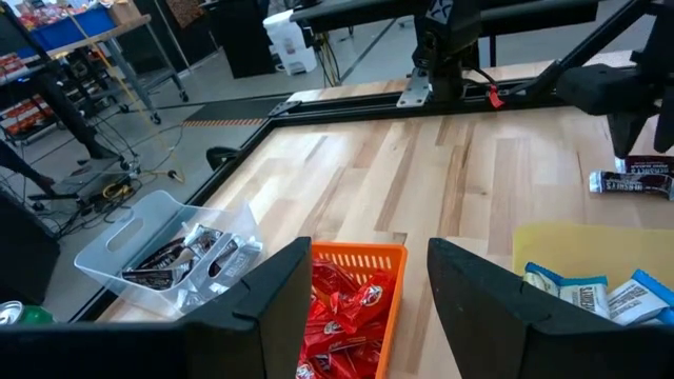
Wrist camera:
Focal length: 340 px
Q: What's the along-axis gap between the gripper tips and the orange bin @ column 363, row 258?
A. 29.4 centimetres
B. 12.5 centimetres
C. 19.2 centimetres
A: C. 19.2 centimetres
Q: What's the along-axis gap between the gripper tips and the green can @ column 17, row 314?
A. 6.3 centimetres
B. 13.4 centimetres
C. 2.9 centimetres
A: B. 13.4 centimetres
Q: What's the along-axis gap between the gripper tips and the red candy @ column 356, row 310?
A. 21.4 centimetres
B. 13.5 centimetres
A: B. 13.5 centimetres
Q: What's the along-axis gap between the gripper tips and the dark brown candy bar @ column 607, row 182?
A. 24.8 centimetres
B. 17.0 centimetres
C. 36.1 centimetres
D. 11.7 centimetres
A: A. 24.8 centimetres
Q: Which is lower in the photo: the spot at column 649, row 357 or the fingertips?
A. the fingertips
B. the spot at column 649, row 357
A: B. the spot at column 649, row 357
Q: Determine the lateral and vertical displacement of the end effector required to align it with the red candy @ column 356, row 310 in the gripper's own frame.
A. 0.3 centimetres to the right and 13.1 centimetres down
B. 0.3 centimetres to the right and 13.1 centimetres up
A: A. 0.3 centimetres to the right and 13.1 centimetres down
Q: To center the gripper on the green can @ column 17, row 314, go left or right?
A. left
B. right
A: A. left
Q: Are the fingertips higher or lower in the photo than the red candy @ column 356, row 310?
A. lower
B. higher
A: B. higher
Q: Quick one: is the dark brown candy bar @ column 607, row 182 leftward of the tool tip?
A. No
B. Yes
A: A. No
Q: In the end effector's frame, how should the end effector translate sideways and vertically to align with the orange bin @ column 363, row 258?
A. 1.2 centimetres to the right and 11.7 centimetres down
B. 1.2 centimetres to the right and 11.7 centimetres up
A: A. 1.2 centimetres to the right and 11.7 centimetres down
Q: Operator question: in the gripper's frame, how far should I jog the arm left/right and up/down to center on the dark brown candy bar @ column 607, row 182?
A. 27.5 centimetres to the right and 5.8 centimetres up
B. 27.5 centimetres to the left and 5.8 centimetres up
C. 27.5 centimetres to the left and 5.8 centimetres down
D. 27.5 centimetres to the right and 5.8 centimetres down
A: D. 27.5 centimetres to the right and 5.8 centimetres down
